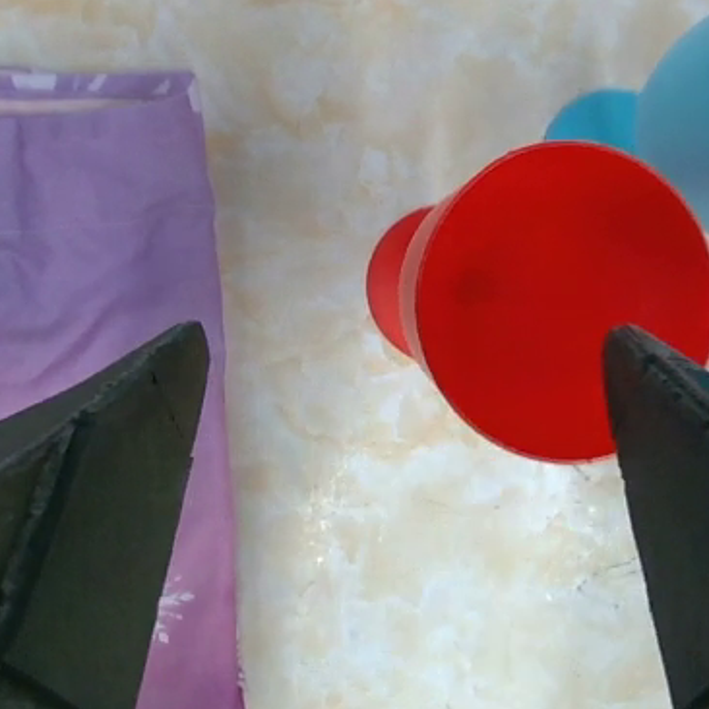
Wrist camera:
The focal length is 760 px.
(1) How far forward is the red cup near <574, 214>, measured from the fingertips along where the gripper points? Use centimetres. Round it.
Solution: approx. 7 centimetres
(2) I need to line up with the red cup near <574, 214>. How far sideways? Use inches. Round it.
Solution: 2 inches to the right
